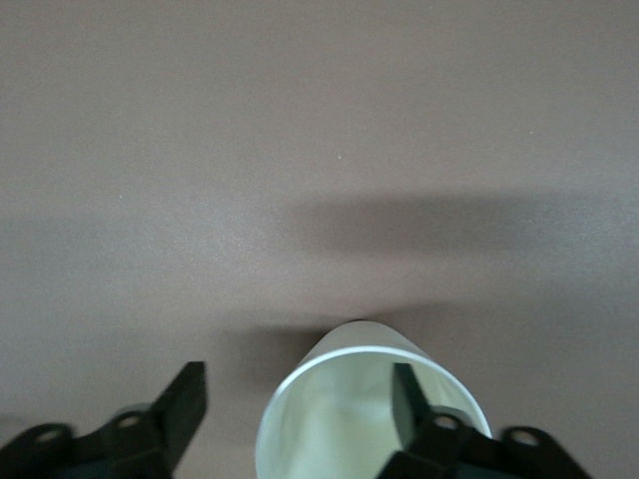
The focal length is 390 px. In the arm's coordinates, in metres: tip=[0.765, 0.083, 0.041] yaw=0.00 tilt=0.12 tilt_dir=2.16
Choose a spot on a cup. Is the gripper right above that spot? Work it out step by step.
Cup: pixel (326, 426)
Where the gripper would land: (298, 390)
Error right in the image ≈ 0.010 m
Error up in the image ≈ -0.027 m
Image right, in the arm's axes = (cos(yaw), sin(yaw)) = (cos(0.00), sin(0.00)) = (1.000, 0.000)
Image up, in the arm's axes = (-sin(yaw), cos(yaw)) = (0.000, 1.000)
Move = error right * image right + error up * image up = 0.010 * (1.000, 0.000) + (-0.027) * (0.000, 1.000) = (0.010, -0.027) m
Goal = tip + move = (0.765, 0.083) + (0.010, -0.027) = (0.775, 0.056) m
Distance to move = sqrt(0.010^2 + (-0.027)^2) = 0.029 m
Lined up (within 0.02 m)? 0.029 >= 0.02, so no
